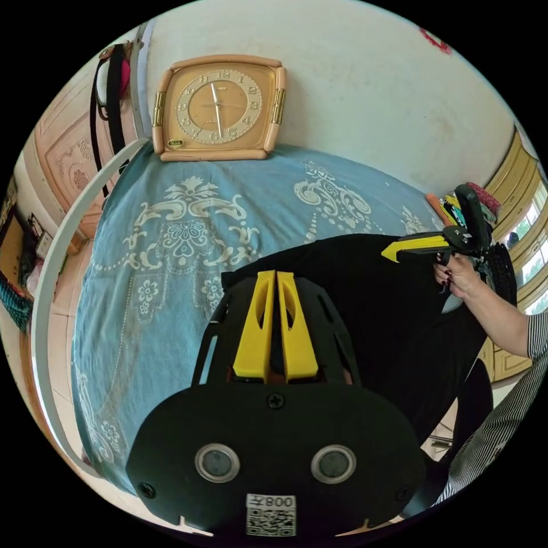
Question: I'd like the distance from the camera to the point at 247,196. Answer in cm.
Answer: Roughly 29.9 cm from the viewpoint.

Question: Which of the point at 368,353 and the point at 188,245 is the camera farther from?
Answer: The point at 188,245 is more distant.

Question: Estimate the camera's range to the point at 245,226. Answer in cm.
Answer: Approximately 26.3 cm.

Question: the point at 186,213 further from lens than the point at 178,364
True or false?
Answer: true

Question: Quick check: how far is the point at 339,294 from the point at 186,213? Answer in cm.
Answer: Around 28.6 cm.

